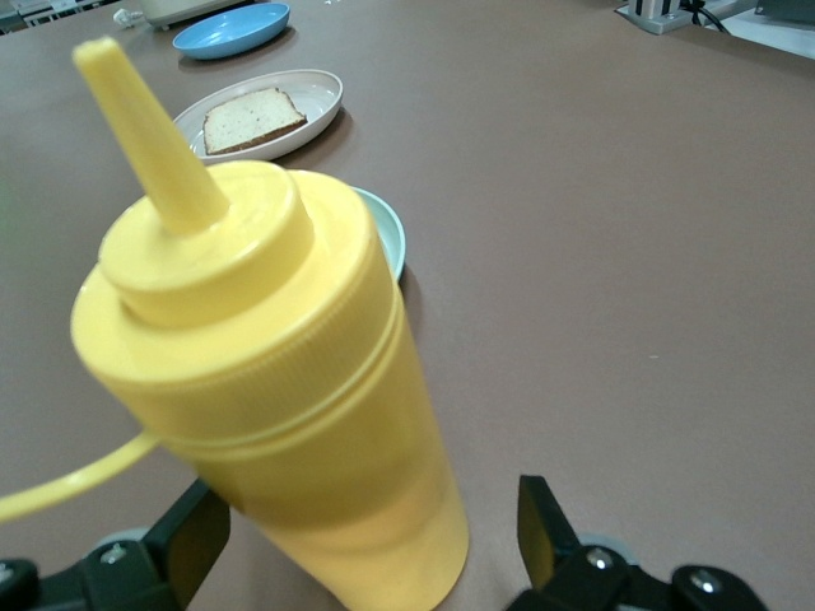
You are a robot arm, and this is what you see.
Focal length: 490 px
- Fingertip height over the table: 6.6cm.
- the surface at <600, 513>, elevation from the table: 0.0cm.
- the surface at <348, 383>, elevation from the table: 14.8cm.
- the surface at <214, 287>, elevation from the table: 17.3cm.
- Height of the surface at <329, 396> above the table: 14.8cm.
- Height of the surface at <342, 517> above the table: 10.4cm.
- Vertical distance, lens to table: 22.1cm.
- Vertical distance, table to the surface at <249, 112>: 1.8cm.
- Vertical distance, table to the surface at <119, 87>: 20.0cm.
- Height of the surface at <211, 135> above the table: 1.8cm.
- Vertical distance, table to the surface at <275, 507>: 11.7cm.
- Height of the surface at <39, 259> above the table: 0.0cm.
